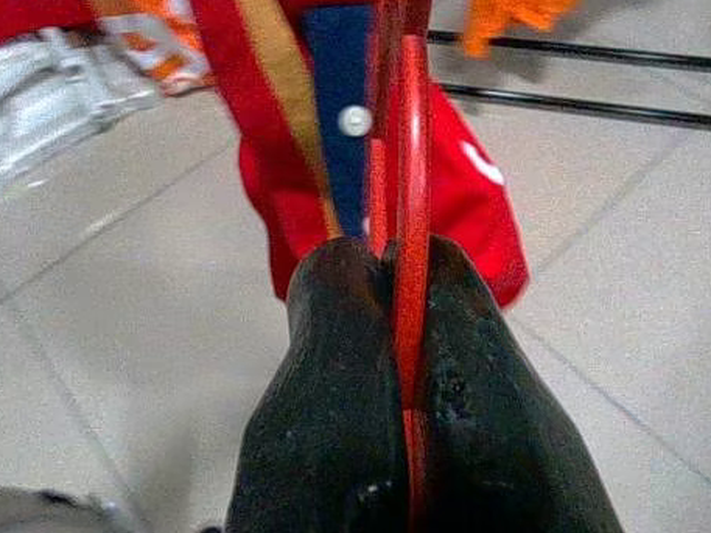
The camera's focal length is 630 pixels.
Q1. At what distance from the camera does pixel column 445, row 286 appear (mm)? No need to be exact.
A1. 74 millimeters

Q2. How far off is pixel column 554, row 252 from pixel column 7, row 103 (mm)? No need to be exact.
A2. 1040 millimeters

Q3. From where this photo was taken, how far away is pixel column 615, row 187 (mm)? No need to be exact.
A3. 949 millimeters

Q4. Which is closer to the camera if you compare pixel column 7, row 103 and pixel column 554, row 252?
A4. Pixel column 554, row 252

Q5. Looking at this photo, what's the depth of pixel column 10, row 358 (mm)? No need to be exact.
A5. 946 millimeters

